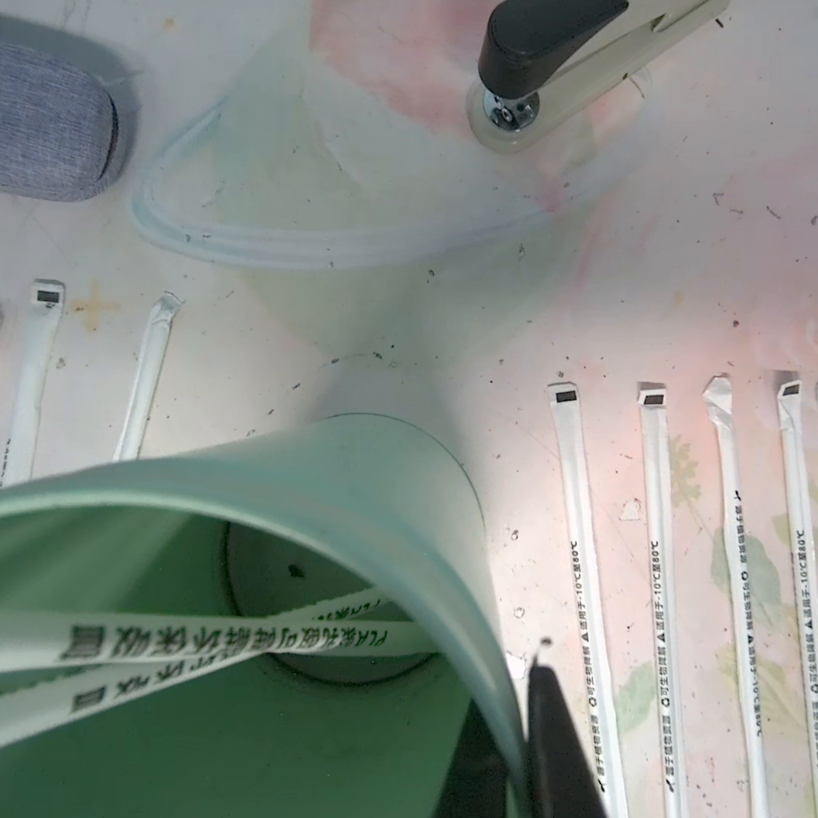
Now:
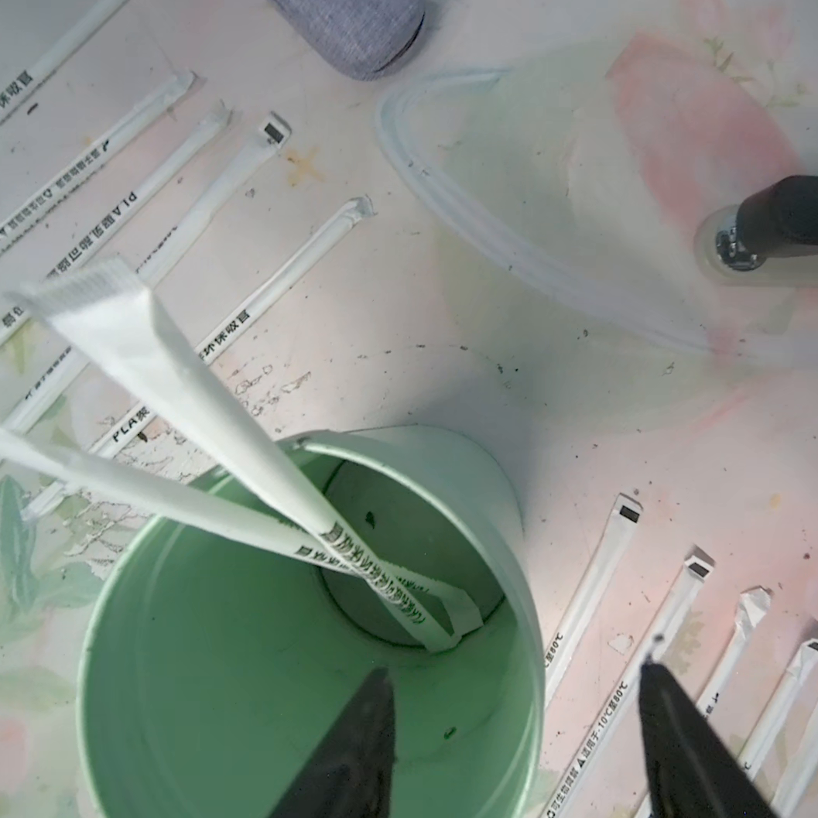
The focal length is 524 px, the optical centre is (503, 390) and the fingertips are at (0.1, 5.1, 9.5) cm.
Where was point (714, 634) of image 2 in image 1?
[703, 444]
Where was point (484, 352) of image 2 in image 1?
[355, 352]
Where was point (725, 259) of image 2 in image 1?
[508, 127]
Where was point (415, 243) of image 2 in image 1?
[235, 302]
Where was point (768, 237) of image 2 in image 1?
[514, 75]
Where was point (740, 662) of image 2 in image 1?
[738, 451]
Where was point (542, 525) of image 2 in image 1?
[499, 462]
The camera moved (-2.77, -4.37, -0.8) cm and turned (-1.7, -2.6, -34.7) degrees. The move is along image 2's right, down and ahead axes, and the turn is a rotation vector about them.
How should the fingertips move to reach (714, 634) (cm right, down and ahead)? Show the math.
Same point in image 1: (703, 444)
Lens distortion: small, but non-square pixels can throw off triangulation
Depth: about 27.5 cm
Right of the camera: about 11.1 cm
Down from the camera: about 11.9 cm
From the fingertips = (right, down, depth) - fingertips = (11.1, 11.9, 27.5) - (0.1, 5.1, 9.5) = (11.0, 6.8, 18.0) cm
Would closing now pinch that exact spot? no
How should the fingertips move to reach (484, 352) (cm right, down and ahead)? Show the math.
Same point in image 1: (355, 352)
Lens distortion: small
Without the rotation = (355, 352) rotated by (1.7, 2.6, 34.7) degrees = (430, 267)
Disparity in y = 267 - 352 = -85 px
Pixels from centre = 267 - 390 = -123 px
Depth = (focal length * move down - pixels from centre * move ahead) / disparity = (524 * (-4.37) - (-123) * (-0.8)) / (-85) = (-2289.88 - 98.4) / (-85) = -2388.28 / (-85) = 28.1 cm
Right of the camera = (x - centre x) * depth / focal length = (484 - 503) * 28.1 / 524 = -1.0 cm
Down from the camera = (y - centre y) * depth / focal length = (352 - 390) * 28.1 / 524 = -2.0 cm
From the fingertips = (right, down, depth) - fingertips = (-1.0, -2.0, 28.1) - (0.1, 5.1, 9.5) = (-1.1, -7.1, 18.6) cm
Would closing now pinch that exact spot? no
